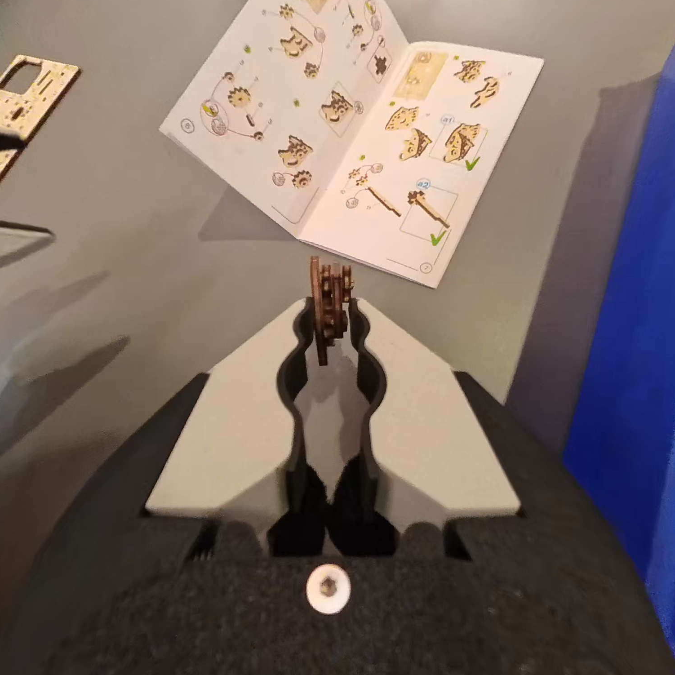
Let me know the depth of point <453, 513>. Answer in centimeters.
6.3 centimeters
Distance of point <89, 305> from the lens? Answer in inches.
9.7 inches
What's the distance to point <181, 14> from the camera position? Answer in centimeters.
32.5 centimeters
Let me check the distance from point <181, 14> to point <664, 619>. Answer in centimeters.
47.0 centimeters
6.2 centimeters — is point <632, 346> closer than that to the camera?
no
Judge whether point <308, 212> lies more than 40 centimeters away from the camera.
no
